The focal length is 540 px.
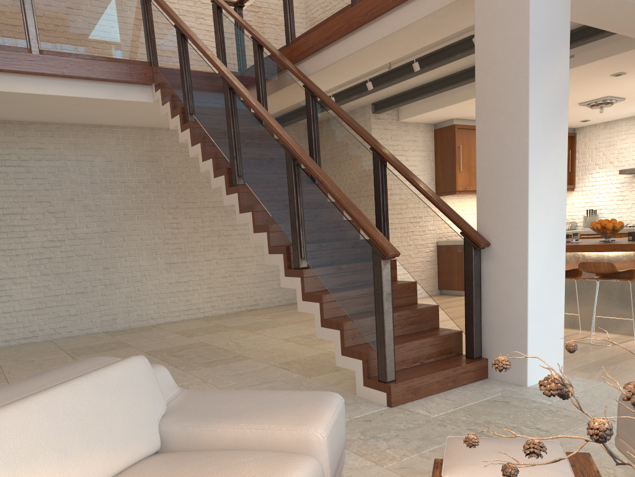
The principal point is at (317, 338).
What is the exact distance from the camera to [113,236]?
776 centimetres

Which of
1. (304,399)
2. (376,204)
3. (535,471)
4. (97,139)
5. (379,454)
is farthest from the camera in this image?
(97,139)

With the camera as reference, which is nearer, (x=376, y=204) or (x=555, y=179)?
(x=555, y=179)

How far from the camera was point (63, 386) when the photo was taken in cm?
183

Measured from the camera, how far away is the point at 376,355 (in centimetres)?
388

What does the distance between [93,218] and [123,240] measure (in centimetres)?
49

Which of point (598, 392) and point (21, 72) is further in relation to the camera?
point (21, 72)

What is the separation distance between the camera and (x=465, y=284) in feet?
13.5

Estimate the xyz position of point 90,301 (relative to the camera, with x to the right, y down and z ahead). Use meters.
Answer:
(-3.23, -0.54, 7.69)

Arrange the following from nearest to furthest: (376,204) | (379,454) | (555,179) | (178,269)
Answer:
1. (379,454)
2. (555,179)
3. (376,204)
4. (178,269)

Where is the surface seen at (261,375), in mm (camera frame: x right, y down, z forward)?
(-496, 318, 4780)

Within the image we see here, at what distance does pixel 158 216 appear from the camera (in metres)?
8.08

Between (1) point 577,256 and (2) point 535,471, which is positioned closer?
(2) point 535,471

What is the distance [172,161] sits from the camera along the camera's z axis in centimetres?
809

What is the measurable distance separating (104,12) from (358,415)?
5.53 metres

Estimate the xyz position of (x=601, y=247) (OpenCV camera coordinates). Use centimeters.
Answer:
(263, -85, 501)

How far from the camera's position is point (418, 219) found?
14.7 feet

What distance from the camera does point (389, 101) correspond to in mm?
7859

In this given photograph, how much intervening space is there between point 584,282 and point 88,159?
21.3ft

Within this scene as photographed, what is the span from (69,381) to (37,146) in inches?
256

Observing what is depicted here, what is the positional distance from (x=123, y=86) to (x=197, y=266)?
288 centimetres

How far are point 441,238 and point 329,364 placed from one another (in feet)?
5.01

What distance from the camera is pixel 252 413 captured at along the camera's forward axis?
2.20 metres
